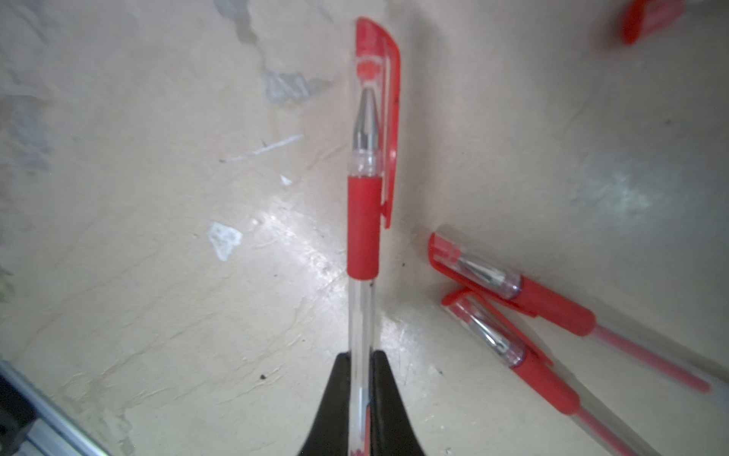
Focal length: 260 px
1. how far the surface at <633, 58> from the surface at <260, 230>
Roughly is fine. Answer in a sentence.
The estimated distance from the surface at <260, 230> to the surface at <633, 58> is 15 cm.
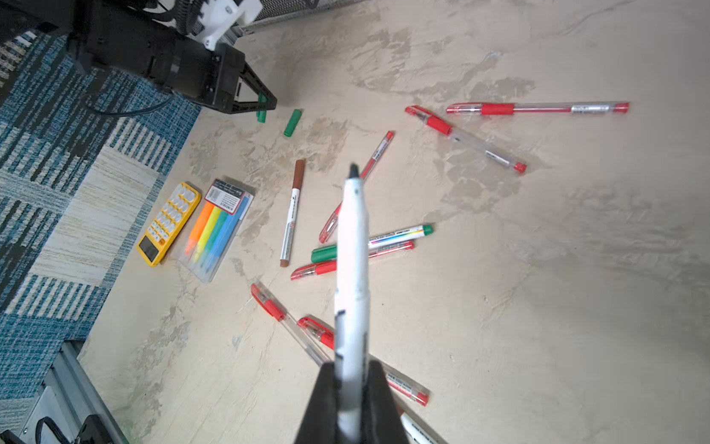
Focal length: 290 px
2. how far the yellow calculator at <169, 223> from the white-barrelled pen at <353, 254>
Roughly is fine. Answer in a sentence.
The estimated distance from the white-barrelled pen at <353, 254> to the yellow calculator at <169, 223> is 54 cm.
